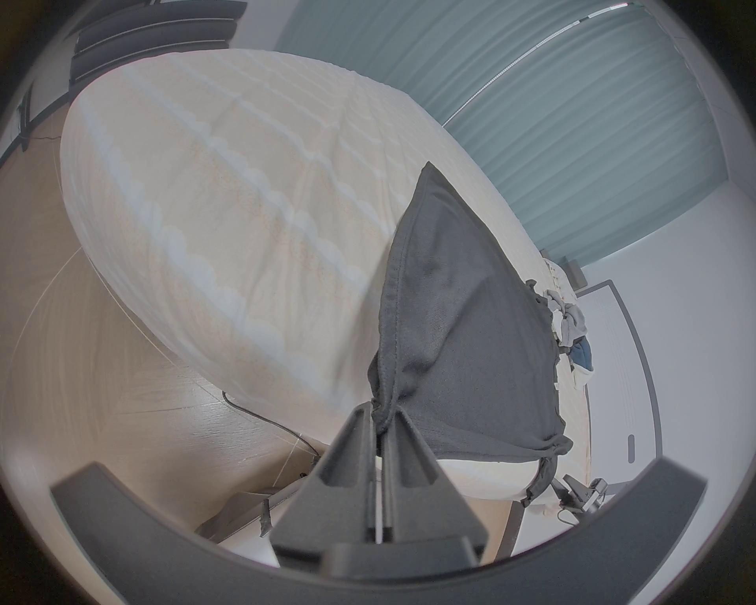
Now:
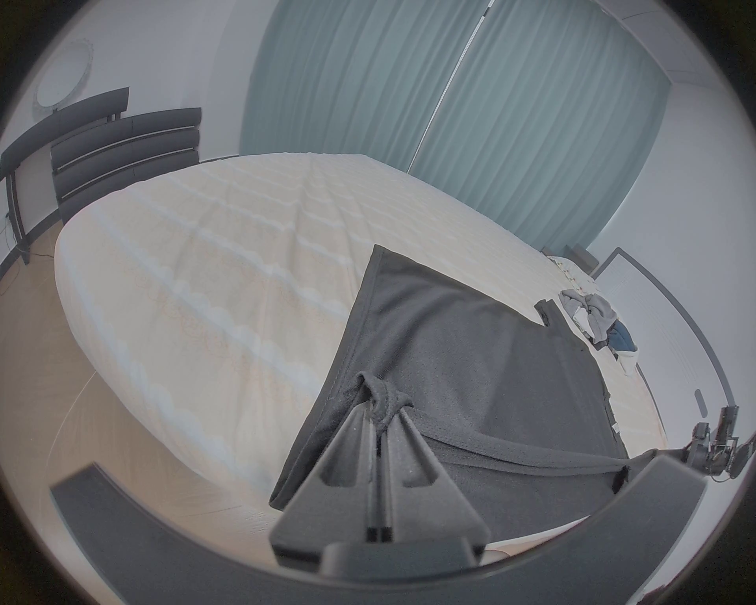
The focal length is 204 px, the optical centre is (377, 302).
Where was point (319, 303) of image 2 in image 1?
[353, 199]
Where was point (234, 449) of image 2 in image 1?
[247, 305]
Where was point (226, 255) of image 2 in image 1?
[269, 129]
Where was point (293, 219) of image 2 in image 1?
[336, 121]
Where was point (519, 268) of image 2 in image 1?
[519, 253]
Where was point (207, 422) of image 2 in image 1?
[223, 271]
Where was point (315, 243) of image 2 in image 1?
[355, 149]
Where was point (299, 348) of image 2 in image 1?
[331, 229]
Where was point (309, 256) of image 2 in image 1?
[348, 157]
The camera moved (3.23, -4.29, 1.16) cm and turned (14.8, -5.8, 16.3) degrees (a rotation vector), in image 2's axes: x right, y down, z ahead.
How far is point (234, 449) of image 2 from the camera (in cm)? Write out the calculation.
Same point in image 1: (247, 305)
Lens distortion: too large to triangulate
Estimated depth ~ 9.2 cm
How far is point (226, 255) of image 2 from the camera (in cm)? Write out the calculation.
Same point in image 1: (269, 129)
Lens distortion: too large to triangulate
Estimated depth ~ 18.4 cm
